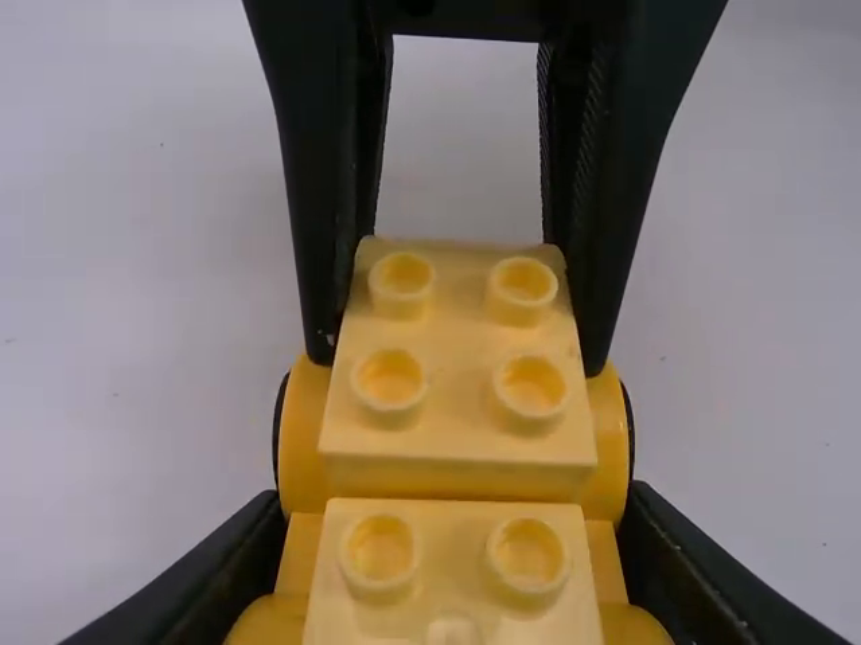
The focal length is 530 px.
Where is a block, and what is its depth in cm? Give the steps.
Location: (459, 402)
Edge pixels: (334, 366), (583, 373)
Size in pixels = √((583 - 334)² + (373 - 366)²) = 249 px
True size ≈ 3.5 cm
Depth = focal length × true size / size in pixels = 530 × 3.5 / 249 = 7.4 cm
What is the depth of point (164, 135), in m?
0.198
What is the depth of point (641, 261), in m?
0.156
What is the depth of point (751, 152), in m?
0.197
